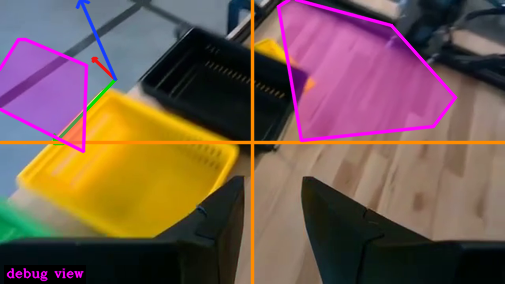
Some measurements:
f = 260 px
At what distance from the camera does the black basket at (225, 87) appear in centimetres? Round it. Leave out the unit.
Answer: 35
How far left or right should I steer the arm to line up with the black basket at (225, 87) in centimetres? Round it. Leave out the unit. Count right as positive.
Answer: -5
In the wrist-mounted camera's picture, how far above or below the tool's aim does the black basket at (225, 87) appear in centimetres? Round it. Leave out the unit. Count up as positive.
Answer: 1
